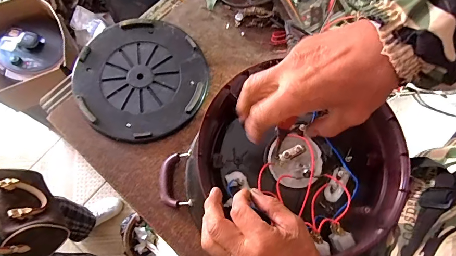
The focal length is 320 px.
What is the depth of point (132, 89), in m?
0.612
